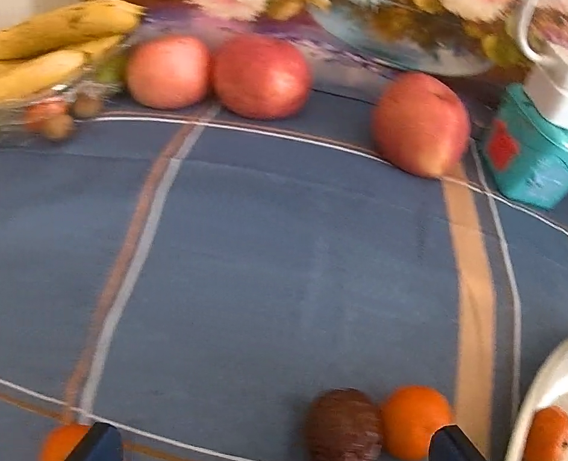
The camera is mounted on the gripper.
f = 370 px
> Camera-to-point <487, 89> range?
~11.6 in
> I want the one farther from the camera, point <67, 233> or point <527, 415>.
point <67, 233>
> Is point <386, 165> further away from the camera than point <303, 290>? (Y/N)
Y
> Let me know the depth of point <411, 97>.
~9.4 in
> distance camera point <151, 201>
~8.8 in
